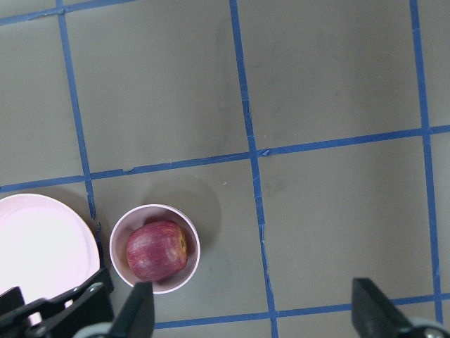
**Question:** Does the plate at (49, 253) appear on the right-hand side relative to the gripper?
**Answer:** No.

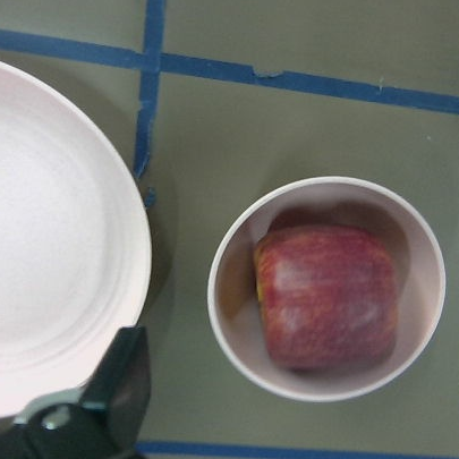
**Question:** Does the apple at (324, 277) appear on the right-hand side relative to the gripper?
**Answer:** Yes.

